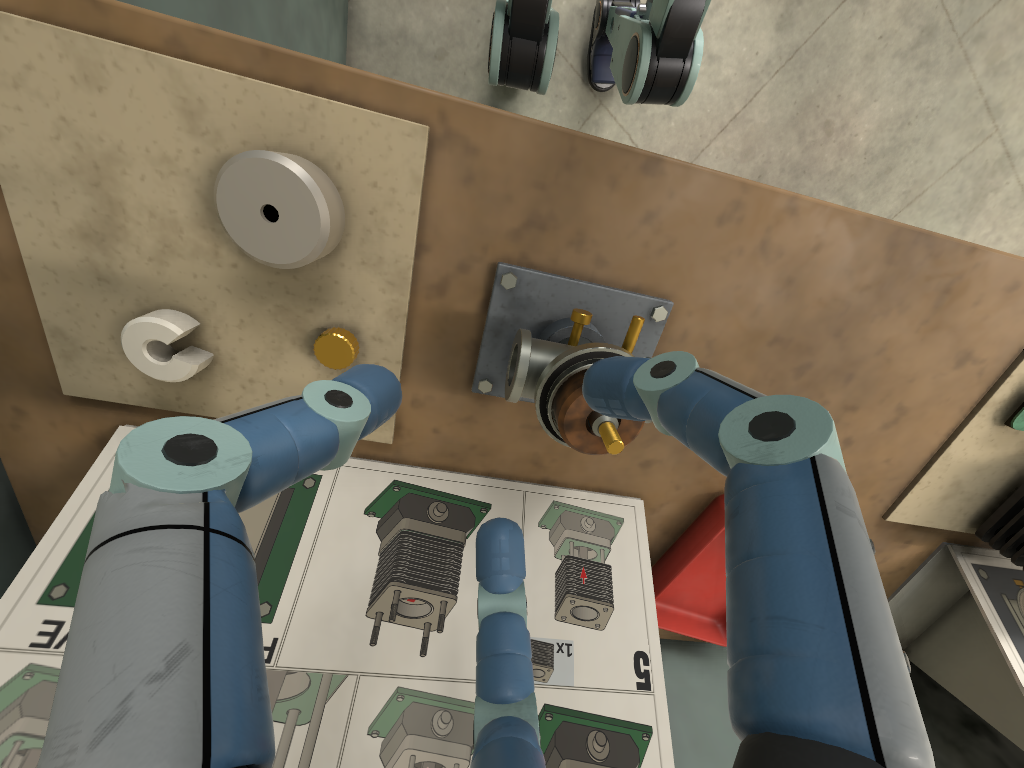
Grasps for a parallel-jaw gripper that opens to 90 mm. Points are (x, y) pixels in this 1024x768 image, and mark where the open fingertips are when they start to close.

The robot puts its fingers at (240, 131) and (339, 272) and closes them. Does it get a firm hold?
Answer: Yes

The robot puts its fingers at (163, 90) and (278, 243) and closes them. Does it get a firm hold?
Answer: No

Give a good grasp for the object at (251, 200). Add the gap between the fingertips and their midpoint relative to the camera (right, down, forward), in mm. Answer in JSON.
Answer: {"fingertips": [[260, 128], [314, 278]], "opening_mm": 81, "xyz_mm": [-129, -101, 233]}

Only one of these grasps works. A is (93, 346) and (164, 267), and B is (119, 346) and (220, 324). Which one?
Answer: B

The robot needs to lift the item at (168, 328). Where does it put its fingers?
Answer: [[132, 298], [211, 384]]

